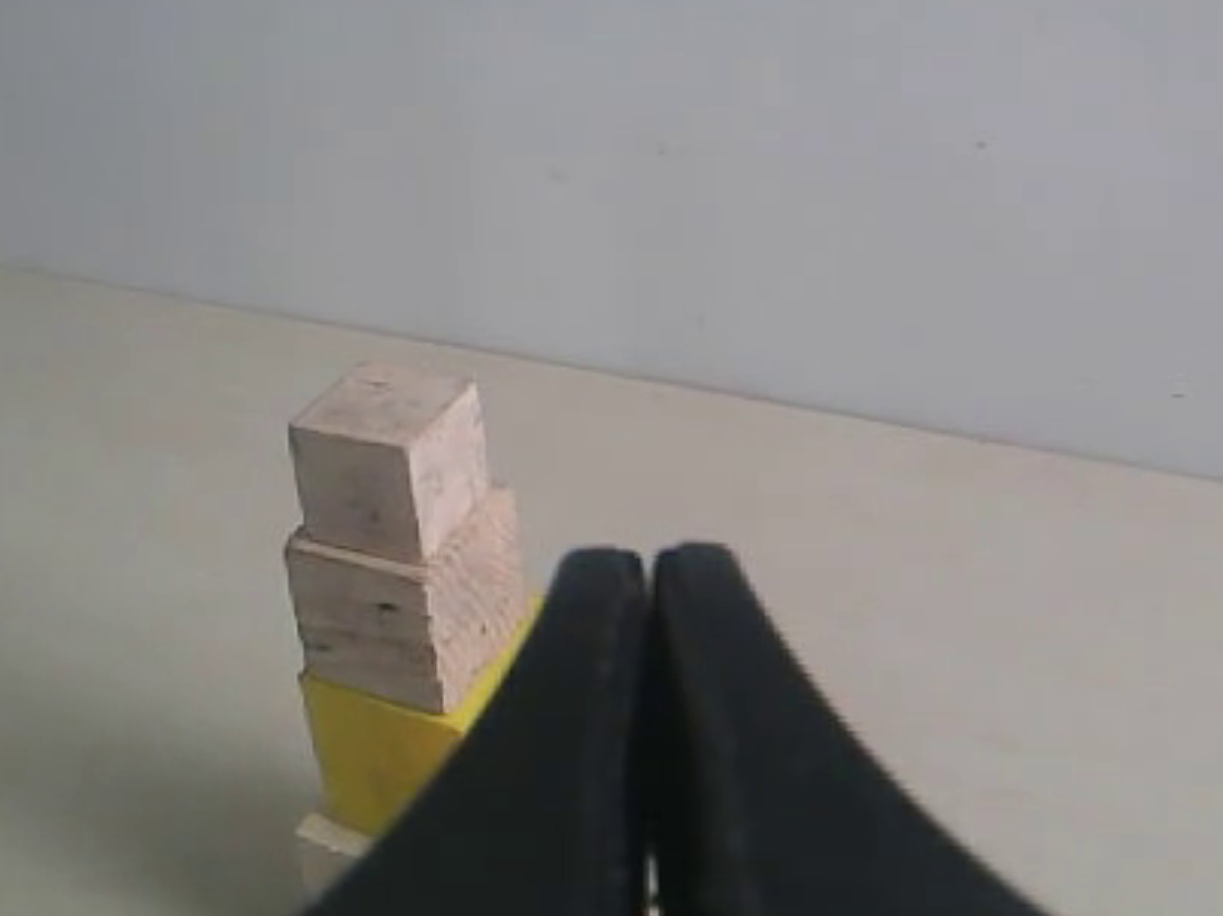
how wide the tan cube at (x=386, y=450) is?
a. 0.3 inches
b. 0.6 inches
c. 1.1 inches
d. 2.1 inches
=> d
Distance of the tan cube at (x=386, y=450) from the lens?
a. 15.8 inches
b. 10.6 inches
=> a
